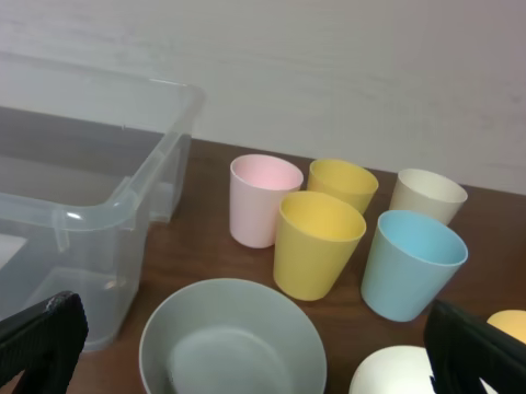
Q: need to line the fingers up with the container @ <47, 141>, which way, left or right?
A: Left.
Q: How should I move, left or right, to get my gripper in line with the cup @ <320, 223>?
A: Right.
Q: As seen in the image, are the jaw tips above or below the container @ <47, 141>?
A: Below.
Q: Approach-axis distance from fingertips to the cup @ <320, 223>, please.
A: About 22.9 cm.
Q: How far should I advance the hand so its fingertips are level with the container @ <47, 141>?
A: About 35.4 cm.
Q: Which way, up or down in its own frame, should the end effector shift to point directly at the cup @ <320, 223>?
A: Down.
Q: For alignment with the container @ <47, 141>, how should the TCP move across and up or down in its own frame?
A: 25.4 cm to the left, 5.0 cm down.
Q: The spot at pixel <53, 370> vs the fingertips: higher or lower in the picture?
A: Lower.
